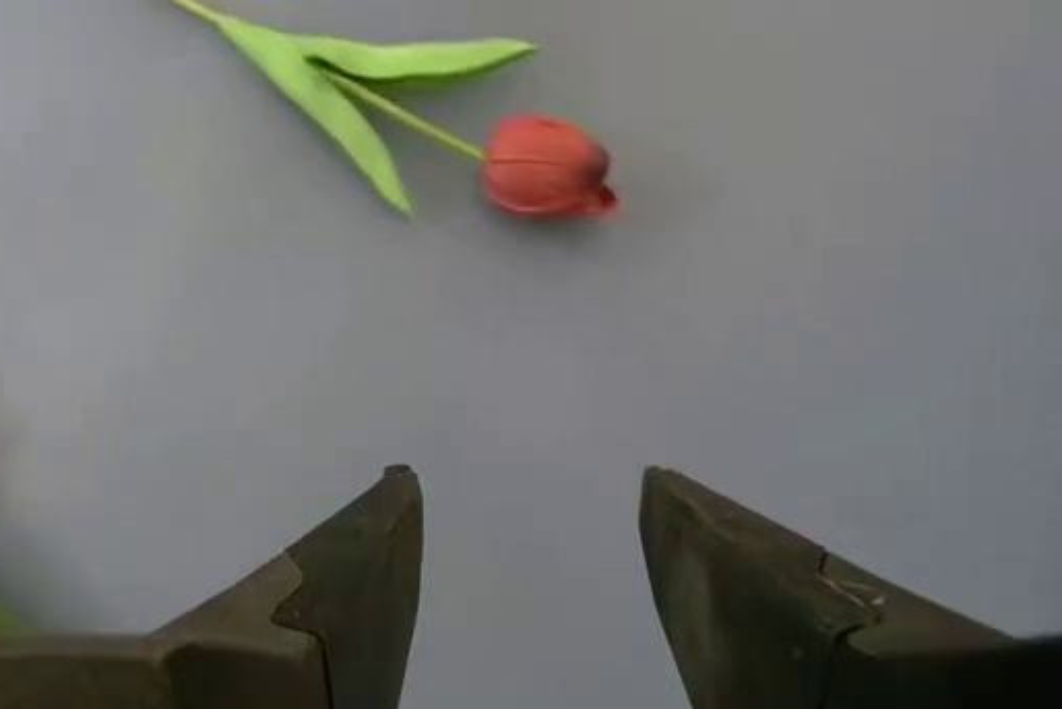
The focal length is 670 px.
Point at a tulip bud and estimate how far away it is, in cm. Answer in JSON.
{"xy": [544, 166], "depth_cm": 21.8}
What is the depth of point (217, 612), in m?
0.06
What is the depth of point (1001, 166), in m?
0.24
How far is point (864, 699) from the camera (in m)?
0.06
